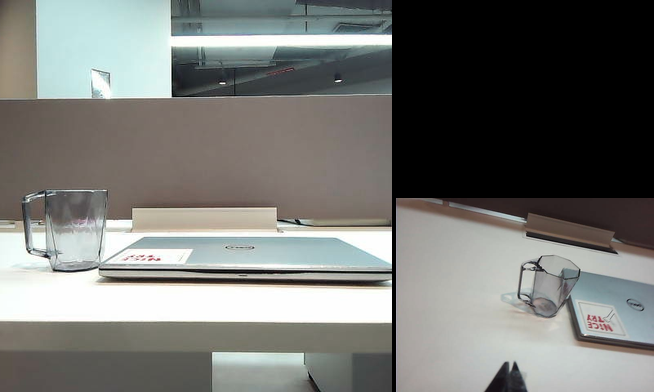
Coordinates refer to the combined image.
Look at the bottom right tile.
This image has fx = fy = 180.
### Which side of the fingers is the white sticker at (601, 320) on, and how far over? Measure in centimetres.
15.2 cm right.

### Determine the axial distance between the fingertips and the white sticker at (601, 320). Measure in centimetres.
Approximately 23.2 cm.

